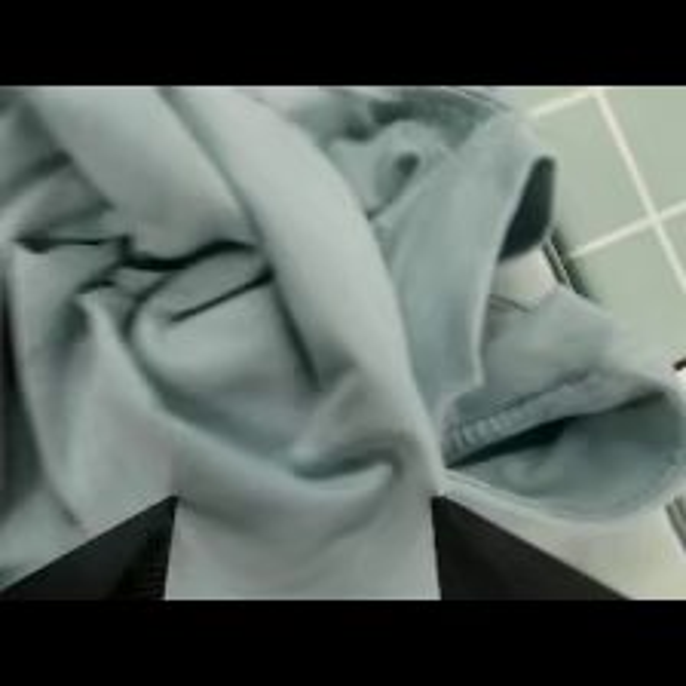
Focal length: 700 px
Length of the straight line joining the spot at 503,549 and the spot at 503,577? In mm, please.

Looks like 10 millimetres.

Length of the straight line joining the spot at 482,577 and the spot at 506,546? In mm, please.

Looks like 9 millimetres.

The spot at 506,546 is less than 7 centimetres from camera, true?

no

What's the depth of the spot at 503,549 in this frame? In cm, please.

The spot at 503,549 sits about 15.6 centimetres away.

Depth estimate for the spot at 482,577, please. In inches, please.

I'd estimate 6.2 inches.

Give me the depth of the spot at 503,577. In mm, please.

Somewhere near 147 millimetres.

